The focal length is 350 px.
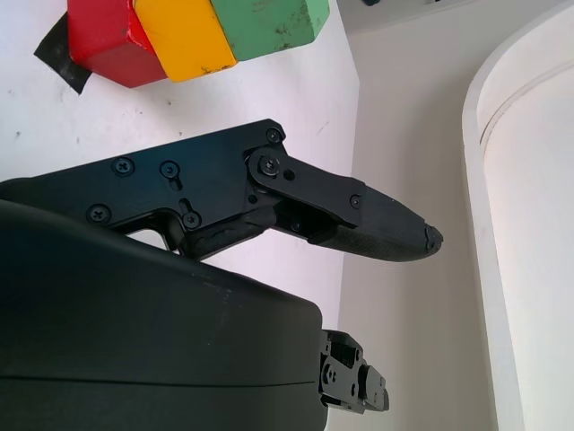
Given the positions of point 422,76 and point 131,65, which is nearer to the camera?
point 131,65

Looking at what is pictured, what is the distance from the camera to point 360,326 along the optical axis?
2.189ft

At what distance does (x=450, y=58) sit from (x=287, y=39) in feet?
3.077

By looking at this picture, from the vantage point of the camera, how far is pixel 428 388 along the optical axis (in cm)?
57.7

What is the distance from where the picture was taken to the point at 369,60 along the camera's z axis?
108.4cm

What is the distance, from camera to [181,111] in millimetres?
304

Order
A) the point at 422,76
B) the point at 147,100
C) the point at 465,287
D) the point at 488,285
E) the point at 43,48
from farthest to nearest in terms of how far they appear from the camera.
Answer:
the point at 422,76
the point at 465,287
the point at 488,285
the point at 147,100
the point at 43,48

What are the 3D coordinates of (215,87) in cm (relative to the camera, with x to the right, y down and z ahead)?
(-7.9, -13.0, 35.4)

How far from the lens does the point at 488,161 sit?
75.6cm

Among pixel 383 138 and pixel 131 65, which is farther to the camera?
pixel 383 138

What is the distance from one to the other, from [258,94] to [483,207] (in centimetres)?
40.2

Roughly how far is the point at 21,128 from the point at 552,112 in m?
0.922

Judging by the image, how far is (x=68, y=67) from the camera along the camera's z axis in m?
0.209

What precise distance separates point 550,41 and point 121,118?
89.7 centimetres

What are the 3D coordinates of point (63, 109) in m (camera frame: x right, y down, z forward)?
(-0.136, -0.063, 0.206)

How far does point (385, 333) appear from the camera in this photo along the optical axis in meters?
0.646

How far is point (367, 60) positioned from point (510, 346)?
90.9 centimetres

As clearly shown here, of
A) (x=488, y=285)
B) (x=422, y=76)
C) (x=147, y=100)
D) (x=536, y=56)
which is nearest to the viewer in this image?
(x=147, y=100)

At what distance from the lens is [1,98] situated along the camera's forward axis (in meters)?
0.177

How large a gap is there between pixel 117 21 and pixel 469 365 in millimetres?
644

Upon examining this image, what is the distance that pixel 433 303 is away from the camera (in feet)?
2.107

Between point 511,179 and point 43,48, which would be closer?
point 43,48

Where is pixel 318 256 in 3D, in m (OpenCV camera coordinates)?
(0.041, 0.068, 0.604)
